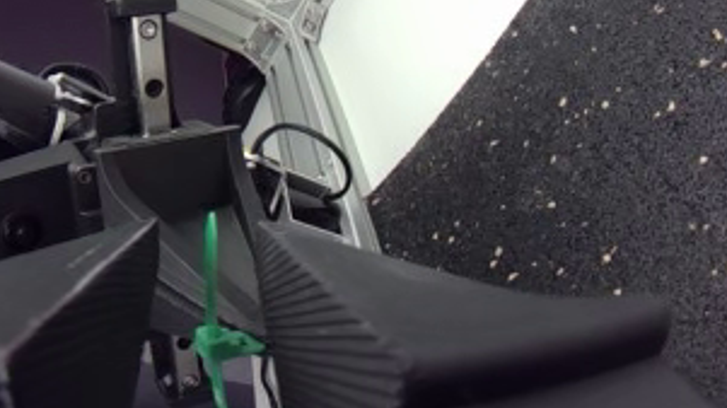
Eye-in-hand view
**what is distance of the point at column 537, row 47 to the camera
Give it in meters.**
0.383 m

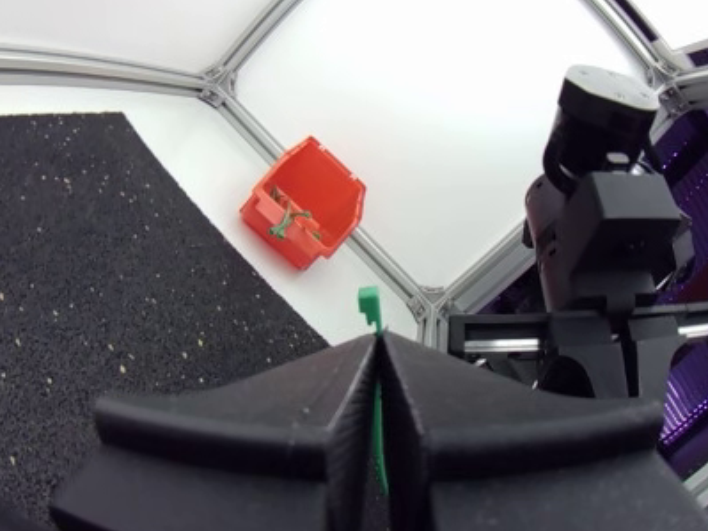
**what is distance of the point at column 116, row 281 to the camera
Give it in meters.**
0.314 m

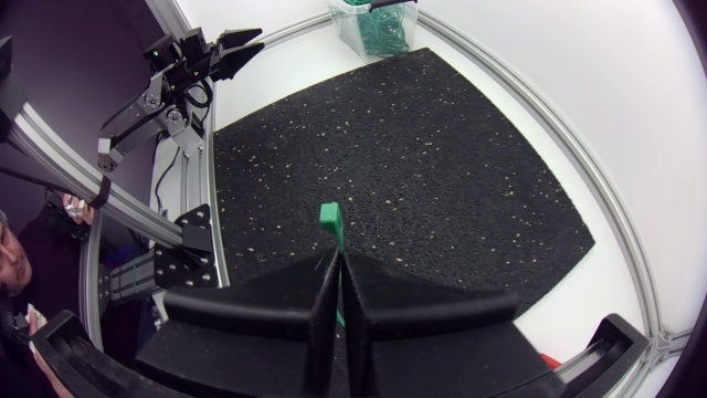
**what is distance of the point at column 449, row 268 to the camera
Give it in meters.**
0.315 m

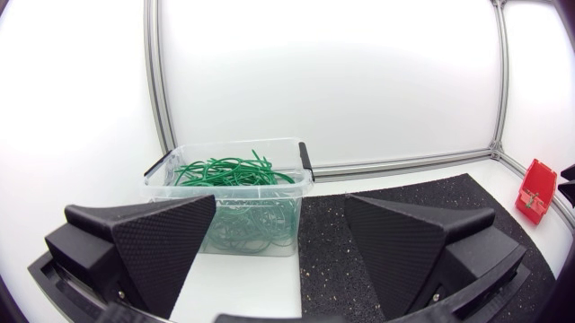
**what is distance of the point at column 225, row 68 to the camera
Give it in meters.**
0.511 m

